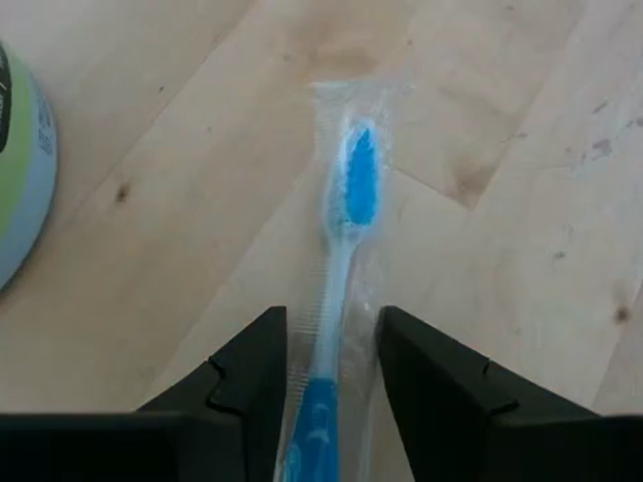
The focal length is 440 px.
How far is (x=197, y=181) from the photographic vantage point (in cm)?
11.9

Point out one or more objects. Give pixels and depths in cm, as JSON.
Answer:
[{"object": "blue-and-white wrapped toothbrush", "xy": [343, 213], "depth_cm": 11.8}]

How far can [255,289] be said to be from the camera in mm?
111

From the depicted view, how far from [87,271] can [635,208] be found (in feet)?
0.487

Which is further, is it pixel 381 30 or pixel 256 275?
pixel 381 30

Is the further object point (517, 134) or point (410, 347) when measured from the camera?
point (517, 134)

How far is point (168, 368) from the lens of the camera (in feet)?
0.342

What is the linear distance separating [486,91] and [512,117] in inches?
0.42

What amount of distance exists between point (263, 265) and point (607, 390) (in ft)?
0.293

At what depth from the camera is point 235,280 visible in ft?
0.366

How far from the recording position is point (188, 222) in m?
0.116

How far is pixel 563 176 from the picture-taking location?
4.92 inches

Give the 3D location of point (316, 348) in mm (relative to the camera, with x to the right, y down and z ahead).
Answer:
(-1, 27, 108)

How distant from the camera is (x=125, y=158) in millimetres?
120

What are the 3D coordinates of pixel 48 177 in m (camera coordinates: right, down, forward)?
(-0.074, -0.017, 0.112)

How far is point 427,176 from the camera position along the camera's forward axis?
0.123 m

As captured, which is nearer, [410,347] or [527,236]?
[410,347]

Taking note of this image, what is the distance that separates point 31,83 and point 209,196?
0.056m
